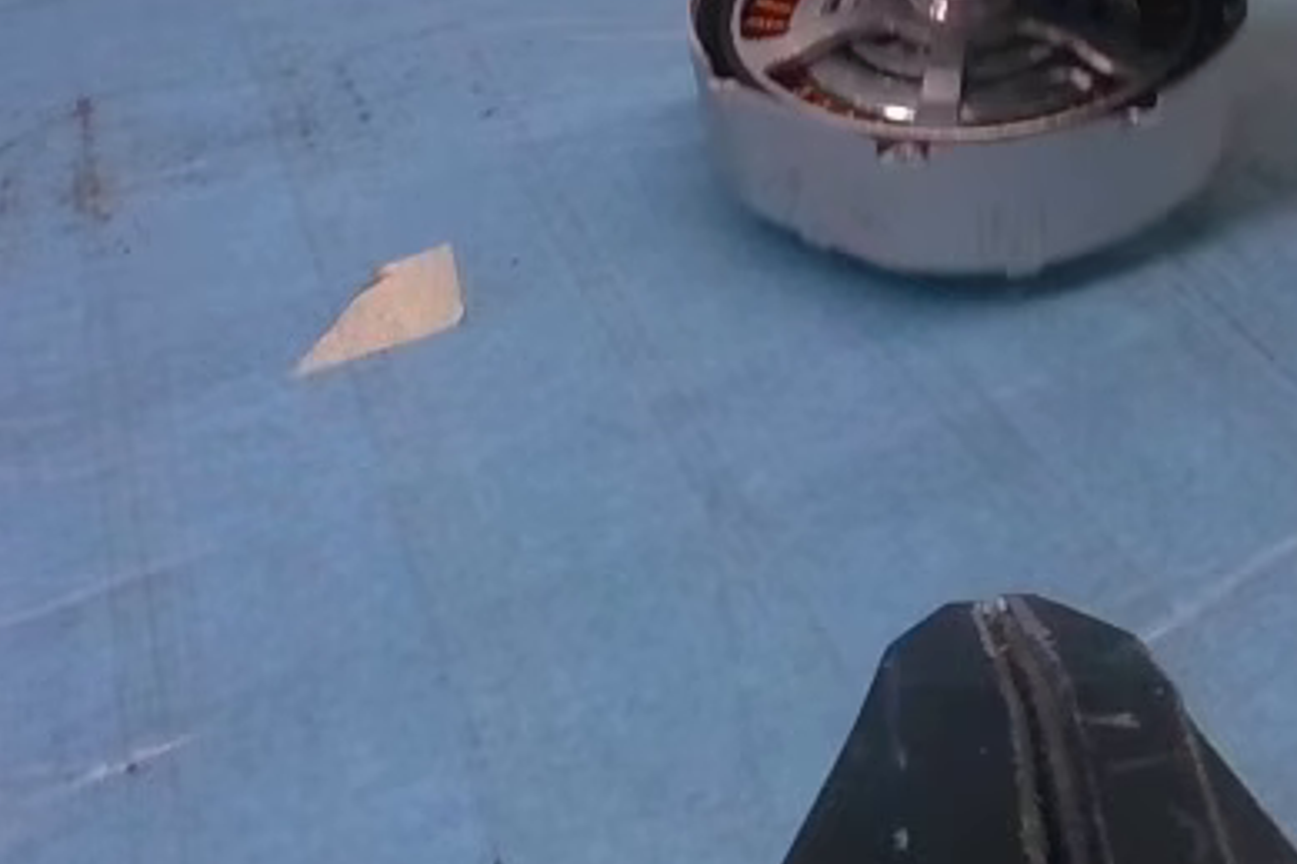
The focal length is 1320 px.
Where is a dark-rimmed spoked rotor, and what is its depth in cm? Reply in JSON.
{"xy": [925, 18], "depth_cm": 19.6}
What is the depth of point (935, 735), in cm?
7.9
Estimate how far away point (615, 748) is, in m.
0.155
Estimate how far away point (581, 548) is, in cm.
17.9
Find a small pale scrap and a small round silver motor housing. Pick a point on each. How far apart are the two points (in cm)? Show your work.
Small pale scrap: pixel (385, 311), depth ≈ 22.5 cm
Small round silver motor housing: pixel (945, 188), depth ≈ 19.7 cm
Gap across the image ≈ 9.5 cm
Depth gap = 22.5 - 19.7 = 2.8 cm
Straight-line distance = sqrt(gap across the image^2 + depth gap^2) = sqrt(9.5^2 + 2.8^2) = 9.9 cm
